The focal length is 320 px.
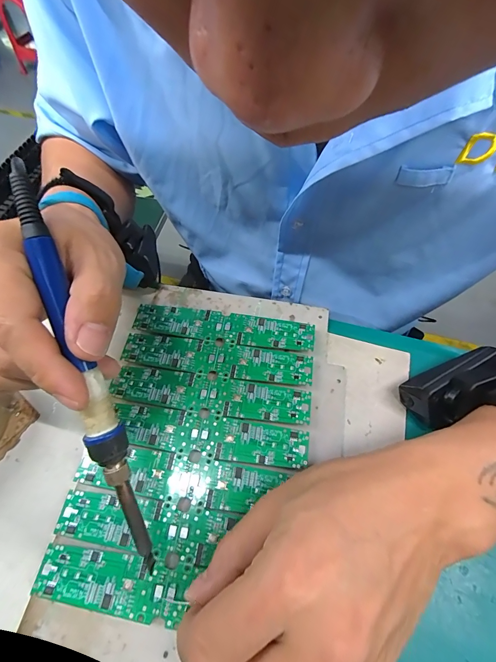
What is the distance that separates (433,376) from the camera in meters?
0.223

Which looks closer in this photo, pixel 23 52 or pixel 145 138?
pixel 145 138

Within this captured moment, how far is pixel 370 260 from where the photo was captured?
0.285m

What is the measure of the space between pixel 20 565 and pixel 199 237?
0.978 ft

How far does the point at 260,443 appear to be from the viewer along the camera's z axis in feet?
0.720

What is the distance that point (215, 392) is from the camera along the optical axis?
23.8 centimetres

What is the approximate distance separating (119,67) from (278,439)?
283 millimetres

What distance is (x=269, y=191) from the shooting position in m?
0.264

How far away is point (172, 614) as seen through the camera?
0.576ft

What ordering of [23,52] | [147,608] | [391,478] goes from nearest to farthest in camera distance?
[391,478]
[147,608]
[23,52]

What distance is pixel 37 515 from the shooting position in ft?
0.681

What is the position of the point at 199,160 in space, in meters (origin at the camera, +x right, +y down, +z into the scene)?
(-0.042, -0.146, 0.276)

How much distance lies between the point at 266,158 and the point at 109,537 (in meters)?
0.274

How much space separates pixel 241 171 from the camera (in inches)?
10.16

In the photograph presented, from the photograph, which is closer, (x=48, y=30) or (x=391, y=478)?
(x=391, y=478)

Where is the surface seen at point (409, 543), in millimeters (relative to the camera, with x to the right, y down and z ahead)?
(70, 92, 139)

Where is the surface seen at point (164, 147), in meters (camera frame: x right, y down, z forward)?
(-0.071, -0.158, 0.276)

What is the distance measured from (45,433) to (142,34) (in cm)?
27.8

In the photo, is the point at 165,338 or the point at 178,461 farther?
the point at 165,338

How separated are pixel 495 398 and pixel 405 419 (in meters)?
0.061

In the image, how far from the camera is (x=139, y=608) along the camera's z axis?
17.7 centimetres

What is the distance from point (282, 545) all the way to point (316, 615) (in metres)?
0.024

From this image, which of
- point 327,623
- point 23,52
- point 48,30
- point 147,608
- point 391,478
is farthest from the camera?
point 23,52
